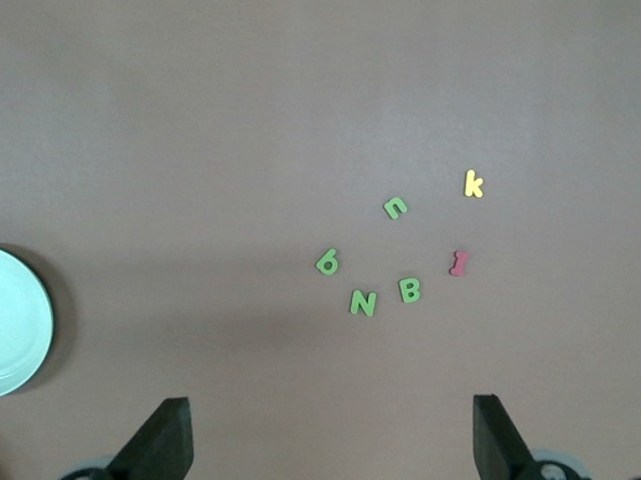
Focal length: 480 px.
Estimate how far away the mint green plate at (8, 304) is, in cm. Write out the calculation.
Real span ~ 17.5 cm
Edges: (9, 254), (9, 392)
Span in the image = 392 - 254 = 138 px
Distance from the camera = focal length * real span / span in the image = 480 * 17.5 / 138 = 60.9 cm
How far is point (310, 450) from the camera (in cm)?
64.3
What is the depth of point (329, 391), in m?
0.638
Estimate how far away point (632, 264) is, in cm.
64.2
